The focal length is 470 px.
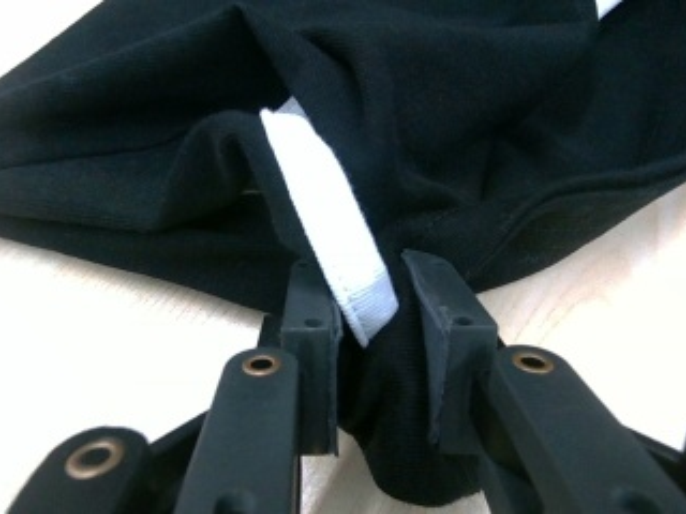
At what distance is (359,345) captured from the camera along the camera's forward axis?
0.098m

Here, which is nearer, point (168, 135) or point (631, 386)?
point (631, 386)

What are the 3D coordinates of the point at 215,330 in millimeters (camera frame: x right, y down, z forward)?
(-37, 21, 133)

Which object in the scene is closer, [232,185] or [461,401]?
[461,401]

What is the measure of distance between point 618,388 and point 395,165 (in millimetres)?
90

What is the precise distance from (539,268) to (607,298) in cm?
2.1

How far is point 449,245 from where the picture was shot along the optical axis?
0.137m

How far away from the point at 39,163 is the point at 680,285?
217mm

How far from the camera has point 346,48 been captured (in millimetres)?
138

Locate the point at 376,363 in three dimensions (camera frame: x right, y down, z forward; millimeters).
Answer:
(7, 22, 95)

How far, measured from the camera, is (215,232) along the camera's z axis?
146 millimetres

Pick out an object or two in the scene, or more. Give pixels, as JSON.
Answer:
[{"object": "white band", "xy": [331, 230]}]

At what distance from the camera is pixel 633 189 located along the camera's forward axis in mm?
151

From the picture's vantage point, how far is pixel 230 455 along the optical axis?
55mm

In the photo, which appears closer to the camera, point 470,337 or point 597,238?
point 470,337

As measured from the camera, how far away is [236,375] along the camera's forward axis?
0.230 ft

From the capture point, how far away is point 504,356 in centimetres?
7.4
